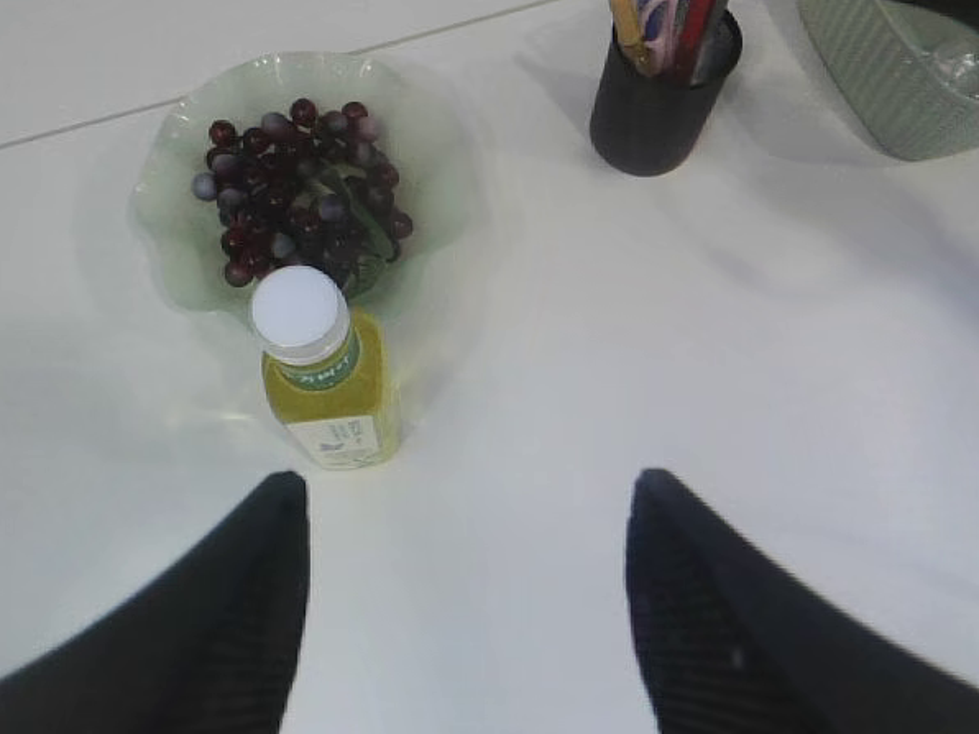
the bottle at <327, 385> side relative to gripper (left/right): left
TCP to the bottle at <327, 385> along tool axis: 24.2 centimeters
